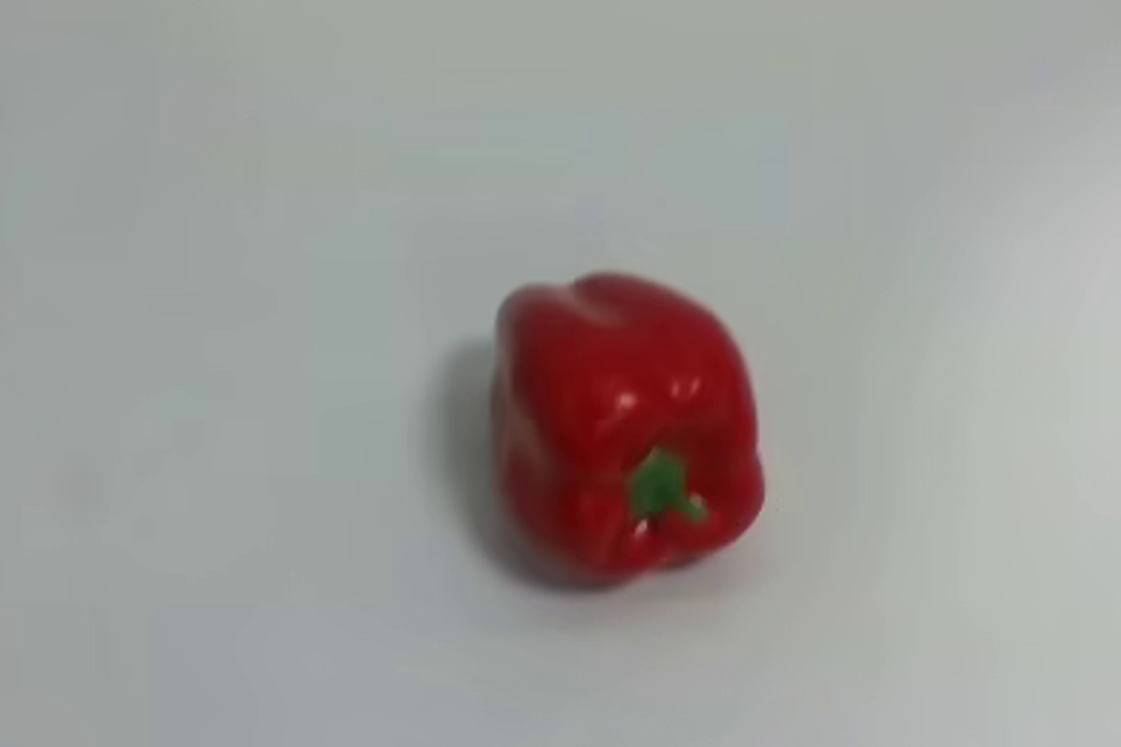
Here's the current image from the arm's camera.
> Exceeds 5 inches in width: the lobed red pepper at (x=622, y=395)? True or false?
False.
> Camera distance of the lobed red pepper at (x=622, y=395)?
17.5 inches.
